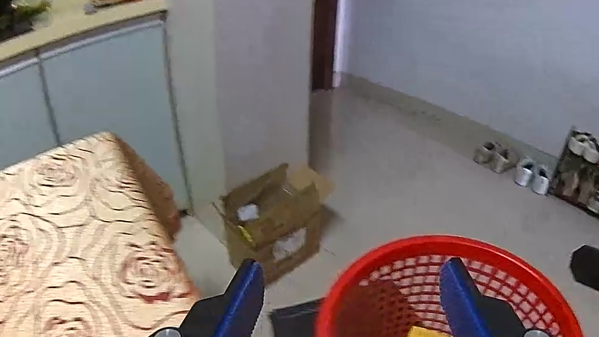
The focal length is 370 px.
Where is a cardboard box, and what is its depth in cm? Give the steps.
Location: (283, 236)
Endpoints: (258, 177), (302, 262)
Apparent span = sqrt((302 - 258)**2 + (262 - 177)**2) = 96 px
True span ~ 29.2 cm
Distance = focal length * true span / apparent span = 370 * 29.2 / 96 = 112.5 cm
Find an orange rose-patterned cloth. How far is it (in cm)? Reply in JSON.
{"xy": [55, 249], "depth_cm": 25.0}
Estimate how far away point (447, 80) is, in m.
1.955
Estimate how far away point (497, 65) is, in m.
1.727
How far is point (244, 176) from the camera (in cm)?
104.3
